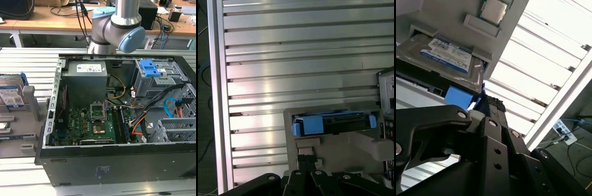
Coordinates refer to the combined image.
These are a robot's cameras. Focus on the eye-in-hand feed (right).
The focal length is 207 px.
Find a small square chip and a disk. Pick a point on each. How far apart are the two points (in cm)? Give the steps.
Small square chip: at (494, 9), depth ~ 29.6 cm
Disk: at (436, 58), depth ~ 23.8 cm
Offset across the image ~ 11.4 cm
Depth offset = 29.6 - 23.8 = 5.8 cm
Total distance = sqrt(offset across the image**2 + depth offset**2) = sqrt(11.4**2 + 5.8**2) = 12.8 cm
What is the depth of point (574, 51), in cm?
34.1
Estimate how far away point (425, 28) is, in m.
0.302
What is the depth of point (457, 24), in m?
0.317
